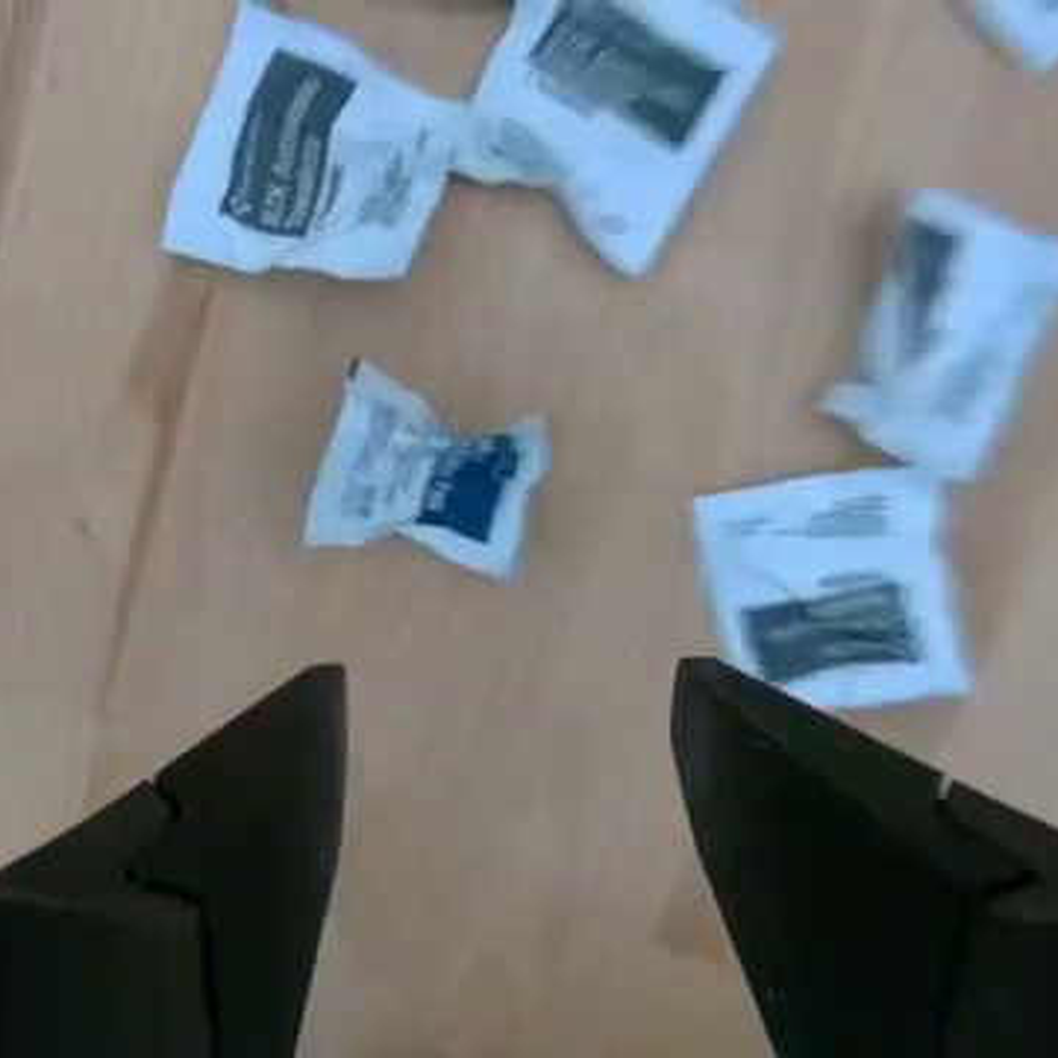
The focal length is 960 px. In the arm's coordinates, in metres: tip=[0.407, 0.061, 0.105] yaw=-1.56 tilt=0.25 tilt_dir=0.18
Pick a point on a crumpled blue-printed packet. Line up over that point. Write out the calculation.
Crumpled blue-printed packet: pixel (424, 480)
Spot straight below the gripper: (482, 568)
Error right in the picture ≈ -0.013 m
Error up in the picture ≈ 0.019 m
Picture right, in the arm's axes = (cos(yaw), sin(yaw)) = (cos(-1.56), sin(-1.56)) = (0.011, -1.000)
Picture up, in the arm's axes = (-sin(yaw), cos(yaw)) = (1.000, 0.011)
Move = error right · picture right + error up · picture up = -0.013 · (0.011, -1.000) + 0.019 · (1.000, 0.011) = (0.019, 0.013) m
Target = tip + move = (0.407, 0.061) + (0.019, 0.013) = (0.426, 0.074) m
Length of the move = √(0.019² + 0.013²) = 0.023 m
Lined up before the move (within 0.02 m)? 0.023 ≥ 0.02, so no
